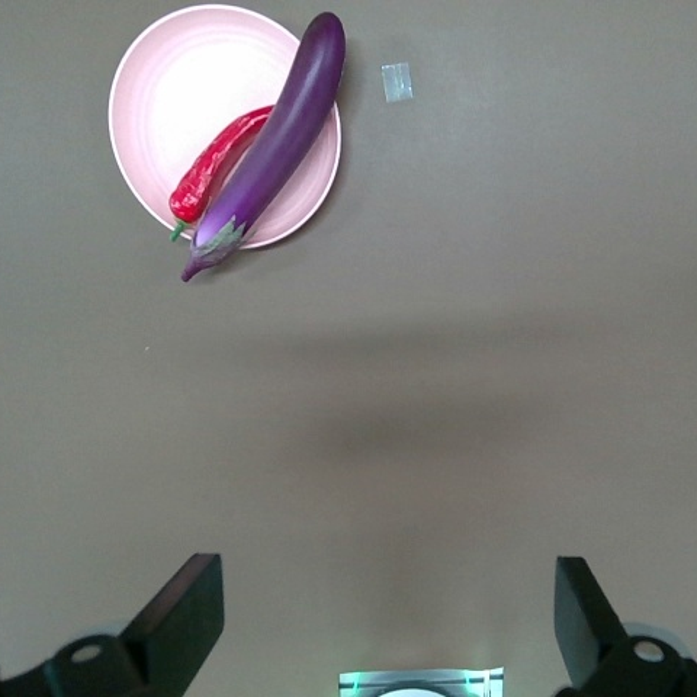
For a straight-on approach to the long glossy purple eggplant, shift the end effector 96 millimeters to the left and 222 millimeters up.
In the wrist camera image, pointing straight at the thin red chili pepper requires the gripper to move up.
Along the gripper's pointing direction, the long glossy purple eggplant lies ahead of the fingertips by 307 millimeters.
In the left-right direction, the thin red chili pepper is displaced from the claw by 183 millimeters to the left.
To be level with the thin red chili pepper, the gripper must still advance 339 millimeters.
